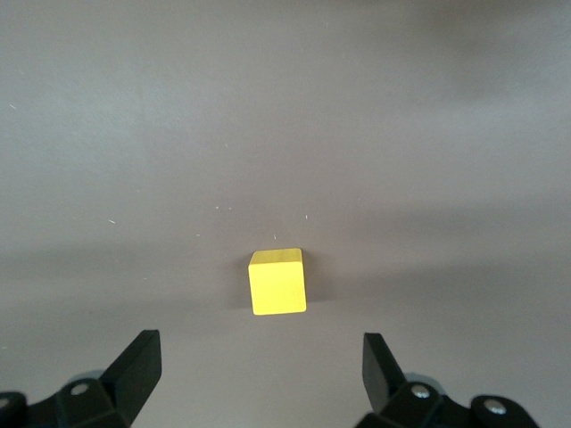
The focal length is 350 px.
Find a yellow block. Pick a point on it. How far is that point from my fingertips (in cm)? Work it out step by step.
Where the fingertips would meet: pixel (264, 341), depth ~ 16.4 cm
Yellow block: pixel (274, 269), depth ~ 30.9 cm
Ahead = object depth - fingertip depth = 30.9 - 16.4 = 14.5 cm
Right of the fingertips ~ -0.1 cm
Down from the fingertips ~ -1.1 cm
Straight-line distance = sqrt(ahead**2 + right**2 + down**2) = sqrt(14.5**2 + (-0.1)**2 + (-1.1)**2) = 14.5 cm
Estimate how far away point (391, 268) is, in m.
0.354
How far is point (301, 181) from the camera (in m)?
0.339
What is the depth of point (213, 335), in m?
0.372
